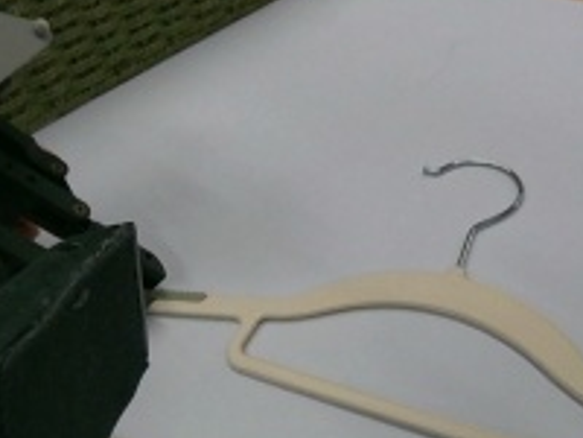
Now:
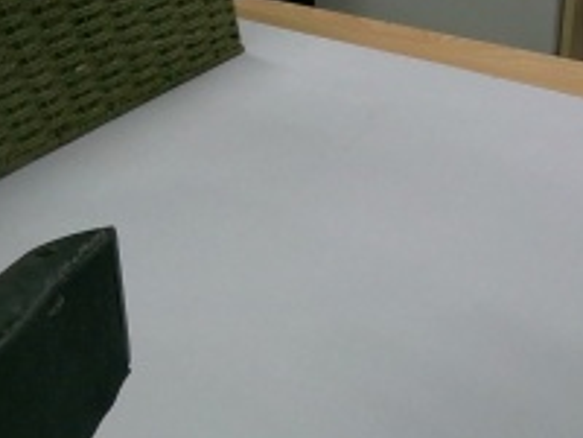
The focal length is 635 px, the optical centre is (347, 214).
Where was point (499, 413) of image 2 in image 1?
out of view
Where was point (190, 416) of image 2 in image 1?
[267, 376]
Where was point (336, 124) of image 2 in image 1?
[415, 57]
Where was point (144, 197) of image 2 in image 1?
[208, 137]
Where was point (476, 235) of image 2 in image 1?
[582, 180]
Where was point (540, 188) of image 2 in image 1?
out of view
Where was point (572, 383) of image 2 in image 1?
out of view
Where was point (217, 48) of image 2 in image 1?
out of view
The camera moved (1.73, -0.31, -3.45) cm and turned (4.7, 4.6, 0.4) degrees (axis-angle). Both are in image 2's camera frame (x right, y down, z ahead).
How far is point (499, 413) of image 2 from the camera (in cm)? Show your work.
Match in image 1: out of view, so can't triangulate
Estimated depth: about 25.9 cm
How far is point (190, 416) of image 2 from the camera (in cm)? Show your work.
Match in image 1: (267, 376)
Lens distortion: small
Without the rotation = (267, 376) rotated by (-4.7, -4.6, -0.4) degrees = (213, 436)
Parallax in x = 213 - 190 = 23 px
Pixels from centre = 213 - 347 = -134 px
Depth = (focal length * move right - pixels from centre * move ahead) / parallax = (635 * 1.73 - (-134) * (-3.45)) / 23 = (1098.55 - 462.3) / 23 = 636.25 / 23 = 27.7 cm
